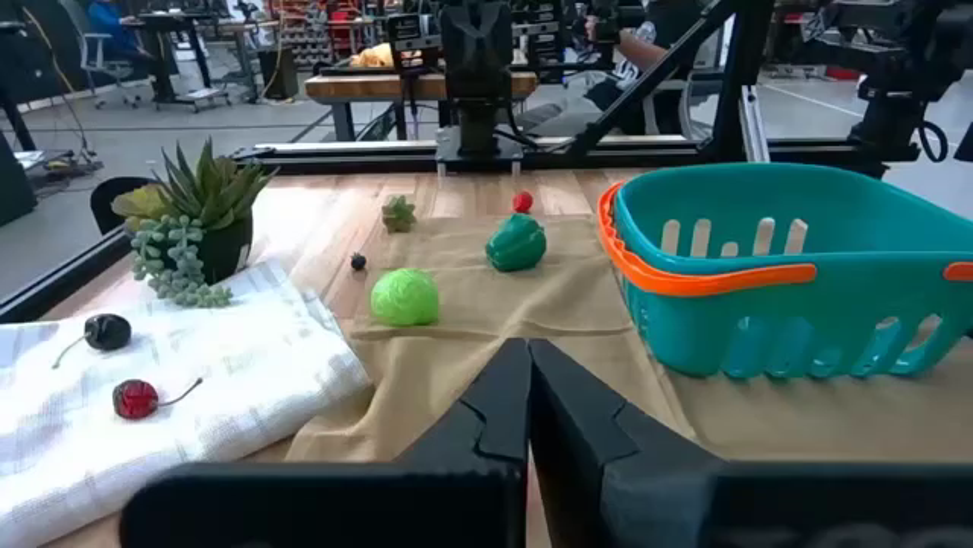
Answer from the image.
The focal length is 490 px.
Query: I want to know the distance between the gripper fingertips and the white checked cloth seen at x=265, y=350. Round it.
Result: approximately 11 in
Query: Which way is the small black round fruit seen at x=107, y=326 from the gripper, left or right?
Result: left
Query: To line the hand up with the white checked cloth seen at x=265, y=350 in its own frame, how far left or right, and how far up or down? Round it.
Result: left: 6 in and down: 4 in
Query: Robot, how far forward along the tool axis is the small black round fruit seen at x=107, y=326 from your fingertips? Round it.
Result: approximately 8 in
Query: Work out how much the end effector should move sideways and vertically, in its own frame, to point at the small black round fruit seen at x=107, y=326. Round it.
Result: left: 10 in and down: 3 in
